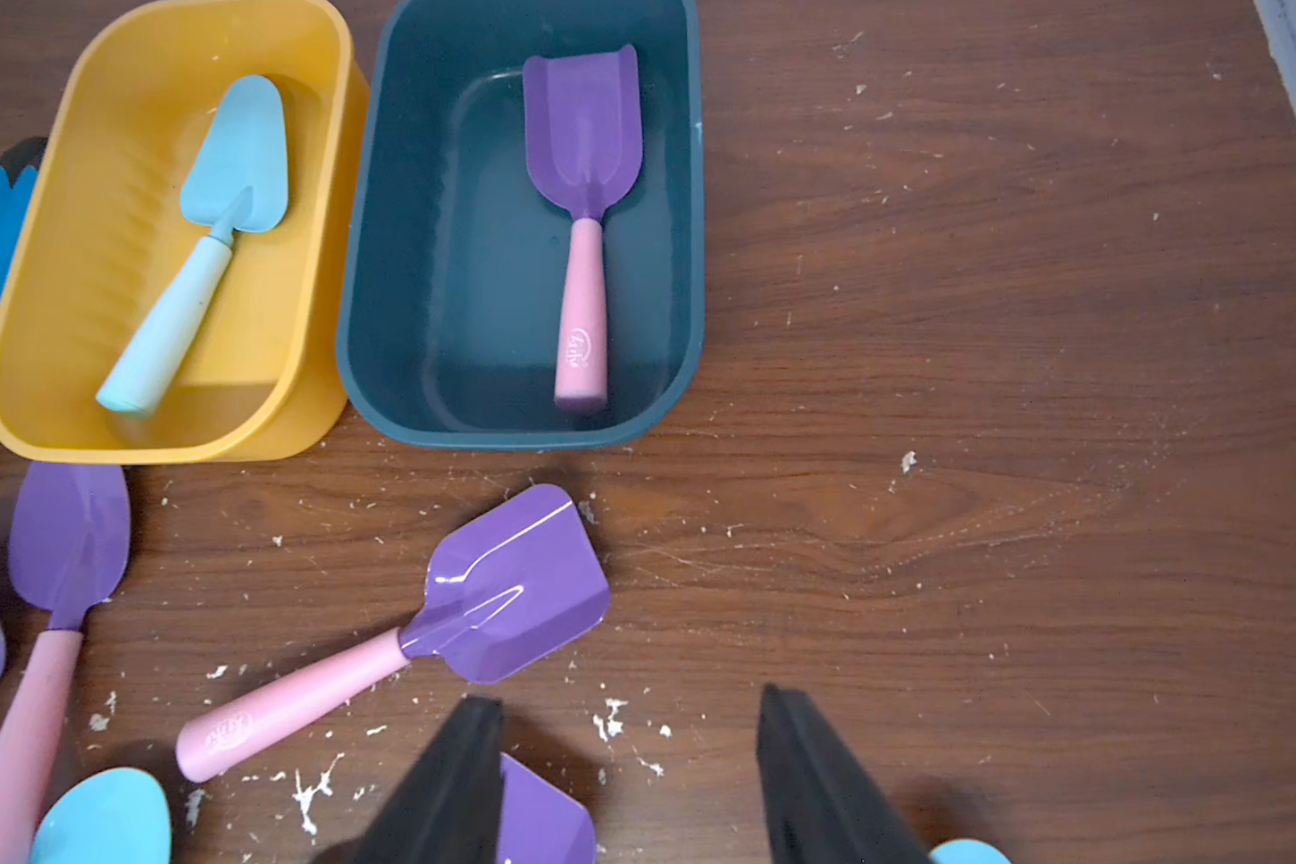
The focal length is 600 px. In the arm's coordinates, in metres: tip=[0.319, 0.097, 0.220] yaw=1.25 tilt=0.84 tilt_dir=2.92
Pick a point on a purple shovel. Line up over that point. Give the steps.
Purple shovel: at (584, 137)
Spot straight below the gripper: (652, 670)
Offset right in the image ~ -0.033 m
Offset up in the image ~ 0.263 m
Image right, in the arm's axes = (cos(yaw), sin(yaw)) = (cos(1.25), sin(1.25)) = (0.315, 0.949)
Image up, in the arm's axes = (-sin(yaw), cos(yaw)) = (-0.949, 0.315)
Move = offset right * image right + offset up * image up = -0.033 * (0.315, 0.949) + 0.263 * (-0.949, 0.315) = (-0.260, 0.052) m
Target = tip + move = (0.319, 0.097) + (-0.260, 0.052) = (0.059, 0.149) m
Length of the move = sqrt((-0.260)**2 + 0.052**2) = 0.265 m
Lined up to begin with (within 0.02 m)? 0.265 >= 0.02, so no
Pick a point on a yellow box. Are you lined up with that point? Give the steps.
Yellow box: at (30, 293)
Spot straight below the gripper: (652, 670)
Offset right in the image ~ -0.312 m
Offset up in the image ~ 0.162 m
Image right, in the arm's axes = (cos(yaw), sin(yaw)) = (cos(1.25), sin(1.25)) = (0.315, 0.949)
Image up, in the arm's axes = (-sin(yaw), cos(yaw)) = (-0.949, 0.315)
Move = offset right * image right + offset up * image up = -0.312 * (0.315, 0.949) + 0.162 * (-0.949, 0.315) = (-0.252, -0.245) m
Target = tip + move = (0.319, 0.097) + (-0.252, -0.245) = (0.067, -0.148) m
Length of the move = sqrt((-0.252)**2 + (-0.245)**2) = 0.351 m
Lined up (within 0.02 m)? 0.351 >= 0.02, so no
